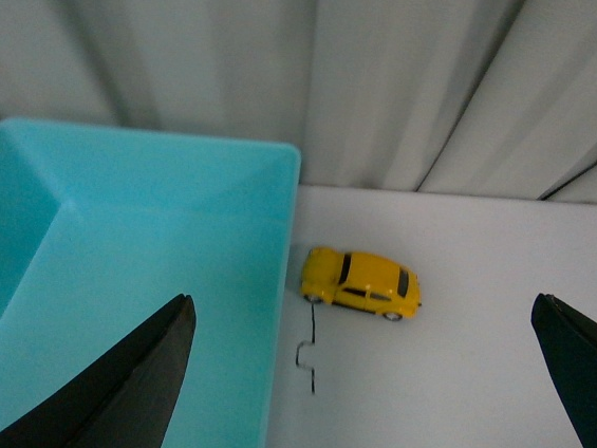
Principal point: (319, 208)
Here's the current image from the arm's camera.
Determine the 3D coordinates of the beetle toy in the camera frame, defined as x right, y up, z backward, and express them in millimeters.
(34, -61, -344)
